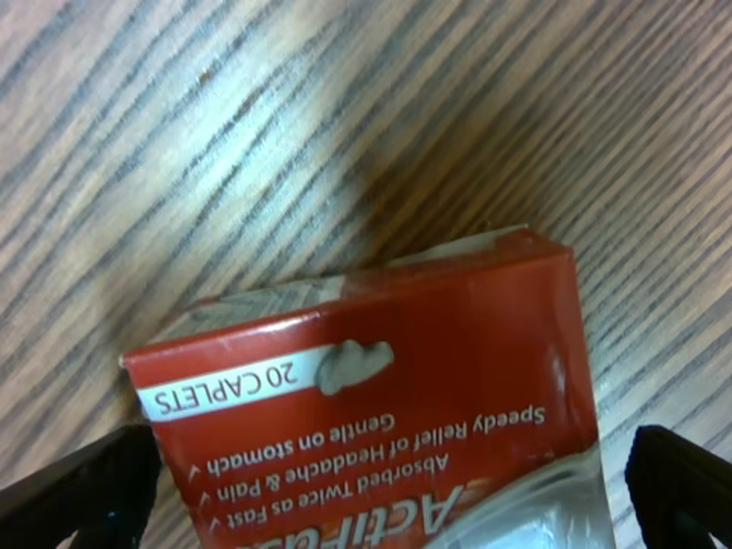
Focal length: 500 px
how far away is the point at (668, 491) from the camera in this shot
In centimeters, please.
approx. 7.8cm
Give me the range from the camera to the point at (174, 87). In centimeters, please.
approx. 9.3cm
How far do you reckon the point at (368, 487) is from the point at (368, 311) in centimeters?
approx. 3.0cm
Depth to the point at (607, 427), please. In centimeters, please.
approx. 11.3cm
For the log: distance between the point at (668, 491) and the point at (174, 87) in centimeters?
approx. 11.1cm
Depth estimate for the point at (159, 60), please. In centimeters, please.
approx. 9.2cm
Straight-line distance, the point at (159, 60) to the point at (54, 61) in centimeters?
approx. 1.9cm
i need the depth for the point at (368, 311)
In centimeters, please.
approx. 7.4cm
